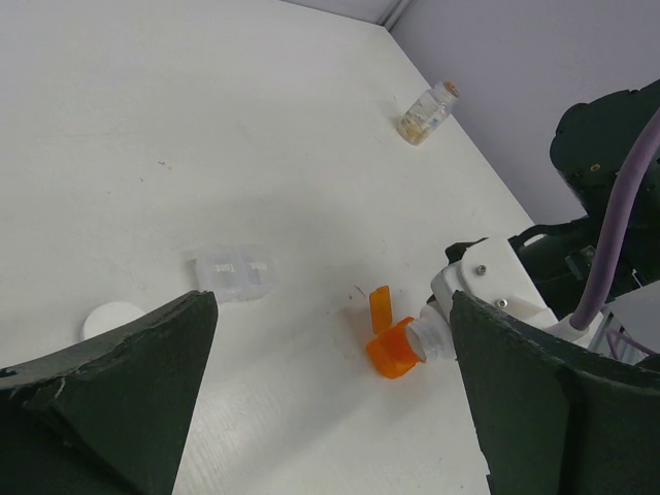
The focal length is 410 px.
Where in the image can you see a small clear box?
(234,276)

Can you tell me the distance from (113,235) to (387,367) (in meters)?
0.245

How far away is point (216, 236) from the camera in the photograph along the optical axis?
0.343 meters

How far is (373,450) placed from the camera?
32.0cm

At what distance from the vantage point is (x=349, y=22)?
0.744m

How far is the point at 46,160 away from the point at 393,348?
30.9 centimetres

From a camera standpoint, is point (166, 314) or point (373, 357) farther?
point (373, 357)

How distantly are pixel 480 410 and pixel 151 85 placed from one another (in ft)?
1.339

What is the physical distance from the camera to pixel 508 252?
0.221 meters

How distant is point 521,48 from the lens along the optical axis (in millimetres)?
718

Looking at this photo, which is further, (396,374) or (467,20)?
(467,20)

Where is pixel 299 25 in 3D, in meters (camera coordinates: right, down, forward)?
(-0.048, -0.355, 0.629)

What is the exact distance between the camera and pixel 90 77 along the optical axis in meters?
0.356

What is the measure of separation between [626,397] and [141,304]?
282mm

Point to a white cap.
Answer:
(110, 321)

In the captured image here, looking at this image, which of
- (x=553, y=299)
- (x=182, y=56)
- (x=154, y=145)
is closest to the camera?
(x=553, y=299)

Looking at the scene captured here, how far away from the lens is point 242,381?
0.292 metres

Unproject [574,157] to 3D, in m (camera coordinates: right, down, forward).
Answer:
(0.131, -0.050, 0.214)

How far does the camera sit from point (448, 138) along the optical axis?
2.348 feet
